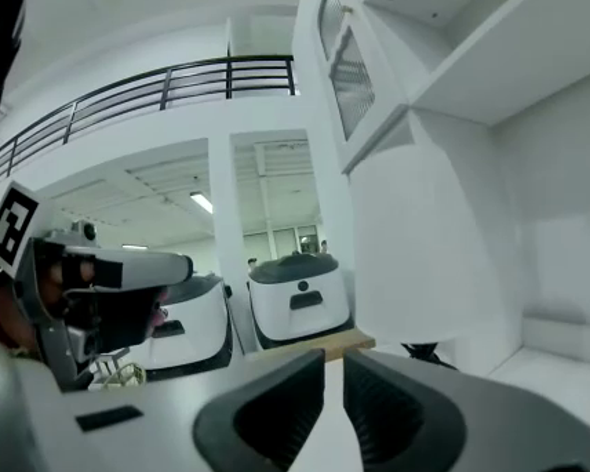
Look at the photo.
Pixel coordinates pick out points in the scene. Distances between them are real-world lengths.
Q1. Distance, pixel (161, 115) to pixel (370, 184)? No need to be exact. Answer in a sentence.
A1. Going straight from pixel (161, 115) to pixel (370, 184) covers 261 centimeters.

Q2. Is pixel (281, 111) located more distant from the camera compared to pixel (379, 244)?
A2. Yep.

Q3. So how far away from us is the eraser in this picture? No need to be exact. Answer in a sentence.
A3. I don't see any eraser in this image.

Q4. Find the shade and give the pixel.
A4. (411, 246)

